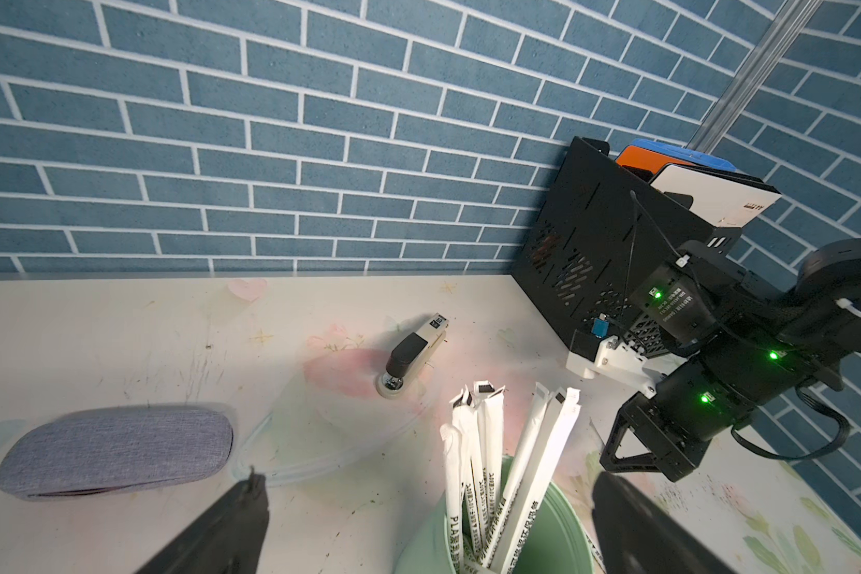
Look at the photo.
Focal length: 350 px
Q1. From fingertips to the grey fabric case at (113, 449), what's the distance?
A1. 362 millimeters.

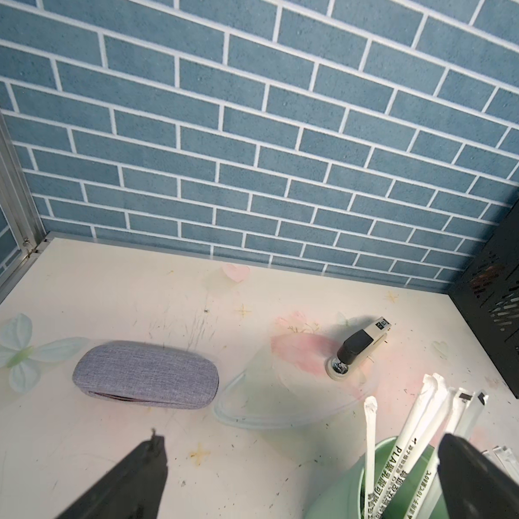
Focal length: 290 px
Q2. From fingertips to the grey fabric case at (129, 372), what's the distance?
A2. 323 millimeters.

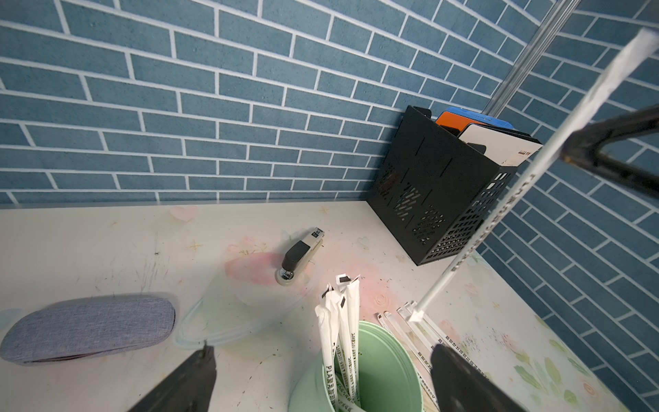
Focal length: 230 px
Q3. From fingertips to the grey pouch at (97, 327), what's the distance?
A3. 353 millimeters.

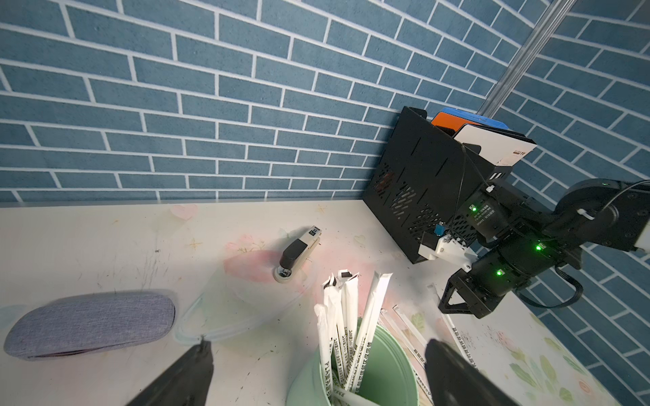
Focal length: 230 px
Q4. From fingertips to the mint-green cup at (389, 386), what's the distance?
A4. 201 millimeters.

